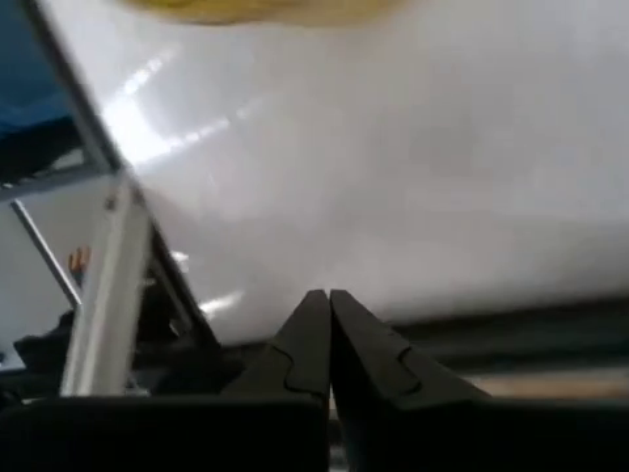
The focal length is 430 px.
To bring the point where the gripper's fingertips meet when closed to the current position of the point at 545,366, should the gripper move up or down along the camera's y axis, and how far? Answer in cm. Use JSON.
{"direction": "down", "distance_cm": 2.8}

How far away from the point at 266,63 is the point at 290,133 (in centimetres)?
2.8

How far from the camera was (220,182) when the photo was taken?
0.193m

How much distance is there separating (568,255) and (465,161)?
4.9 cm

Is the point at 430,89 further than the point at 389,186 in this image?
No

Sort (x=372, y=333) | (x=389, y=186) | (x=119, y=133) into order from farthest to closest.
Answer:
(x=119, y=133) → (x=389, y=186) → (x=372, y=333)

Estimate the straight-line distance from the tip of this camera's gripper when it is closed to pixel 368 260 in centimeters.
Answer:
7.8

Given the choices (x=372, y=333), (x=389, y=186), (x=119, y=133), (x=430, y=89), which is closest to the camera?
(x=372, y=333)

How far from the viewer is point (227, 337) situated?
0.770 ft

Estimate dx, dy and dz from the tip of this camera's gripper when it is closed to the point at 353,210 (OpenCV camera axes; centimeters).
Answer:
(1.2, -2.9, 6.7)

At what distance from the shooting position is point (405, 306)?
18.7 centimetres

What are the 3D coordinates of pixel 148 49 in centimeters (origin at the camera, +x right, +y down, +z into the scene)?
(-7.0, -7.9, 17.5)

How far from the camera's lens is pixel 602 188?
0.141m

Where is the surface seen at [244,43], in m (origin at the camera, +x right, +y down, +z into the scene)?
(-0.027, -0.073, 0.160)

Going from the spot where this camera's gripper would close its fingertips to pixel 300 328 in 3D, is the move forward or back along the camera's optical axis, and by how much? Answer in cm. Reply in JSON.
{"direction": "back", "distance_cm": 3.0}

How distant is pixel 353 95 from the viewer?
6.12 inches

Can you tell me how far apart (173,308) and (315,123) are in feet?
0.404

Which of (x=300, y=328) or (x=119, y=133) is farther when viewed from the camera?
(x=119, y=133)

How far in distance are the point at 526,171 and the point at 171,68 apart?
14.4 cm

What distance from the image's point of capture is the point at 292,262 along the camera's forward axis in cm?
19.9

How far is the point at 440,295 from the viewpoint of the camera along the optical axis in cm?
17.8

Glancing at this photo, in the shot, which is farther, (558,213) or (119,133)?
(119,133)

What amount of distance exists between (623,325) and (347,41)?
0.131 meters

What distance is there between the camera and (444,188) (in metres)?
0.159

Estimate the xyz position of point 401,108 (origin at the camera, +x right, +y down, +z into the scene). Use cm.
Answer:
(3.1, -4.5, 15.1)

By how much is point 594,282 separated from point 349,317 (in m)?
0.114

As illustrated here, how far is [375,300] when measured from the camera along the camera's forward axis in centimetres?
19.2
